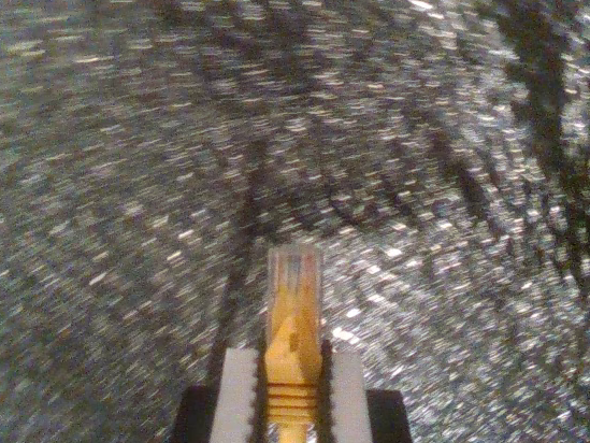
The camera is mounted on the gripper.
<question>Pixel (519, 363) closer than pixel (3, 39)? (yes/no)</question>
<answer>no</answer>
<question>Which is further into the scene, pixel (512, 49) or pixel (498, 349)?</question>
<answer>pixel (498, 349)</answer>
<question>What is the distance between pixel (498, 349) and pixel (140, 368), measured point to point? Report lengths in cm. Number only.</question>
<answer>12.8</answer>
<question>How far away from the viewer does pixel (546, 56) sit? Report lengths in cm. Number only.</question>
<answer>20.2</answer>
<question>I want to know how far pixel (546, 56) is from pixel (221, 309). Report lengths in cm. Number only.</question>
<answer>13.4</answer>
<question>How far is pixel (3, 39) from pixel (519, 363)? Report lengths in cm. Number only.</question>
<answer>20.0</answer>
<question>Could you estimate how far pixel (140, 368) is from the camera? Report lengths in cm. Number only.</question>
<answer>23.6</answer>
